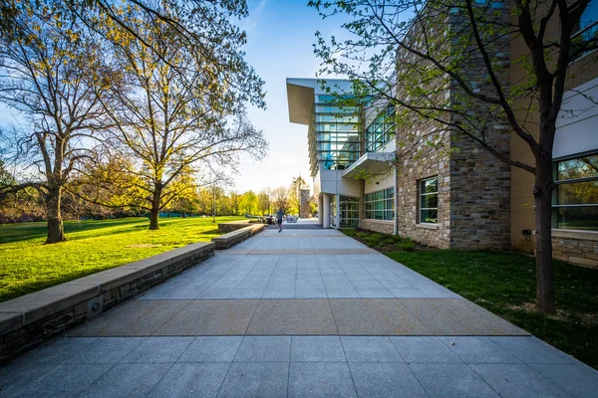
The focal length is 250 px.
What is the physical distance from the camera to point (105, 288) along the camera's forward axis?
13.7 ft

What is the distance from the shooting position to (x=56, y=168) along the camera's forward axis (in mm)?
11828

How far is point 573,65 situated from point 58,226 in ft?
73.3

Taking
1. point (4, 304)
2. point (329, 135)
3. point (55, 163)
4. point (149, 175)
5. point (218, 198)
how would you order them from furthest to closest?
point (218, 198) > point (329, 135) > point (149, 175) > point (55, 163) > point (4, 304)

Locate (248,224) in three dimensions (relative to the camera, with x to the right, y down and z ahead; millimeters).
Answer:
(-4481, 2263, 21891)

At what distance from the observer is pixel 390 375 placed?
263 centimetres

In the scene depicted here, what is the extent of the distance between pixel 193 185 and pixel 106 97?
9.34 m

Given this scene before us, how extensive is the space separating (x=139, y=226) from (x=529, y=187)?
3124 centimetres

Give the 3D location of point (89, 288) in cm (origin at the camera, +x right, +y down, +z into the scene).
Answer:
(-331, 141, 388)

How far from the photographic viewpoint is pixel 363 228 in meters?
21.5

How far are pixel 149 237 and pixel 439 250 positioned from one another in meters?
15.4

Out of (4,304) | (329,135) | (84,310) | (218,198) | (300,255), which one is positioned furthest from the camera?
(218,198)

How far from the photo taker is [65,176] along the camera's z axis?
432 inches

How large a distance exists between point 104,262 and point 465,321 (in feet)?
30.2

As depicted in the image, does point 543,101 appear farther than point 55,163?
No

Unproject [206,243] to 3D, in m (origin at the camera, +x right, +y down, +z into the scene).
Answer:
(-3.37, 1.62, 8.99)

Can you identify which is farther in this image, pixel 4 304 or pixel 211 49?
pixel 211 49

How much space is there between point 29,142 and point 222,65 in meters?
10.9

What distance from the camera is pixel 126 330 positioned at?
3.57 meters

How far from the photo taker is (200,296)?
16.5ft

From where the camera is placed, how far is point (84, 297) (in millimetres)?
3760

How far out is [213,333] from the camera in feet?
11.4
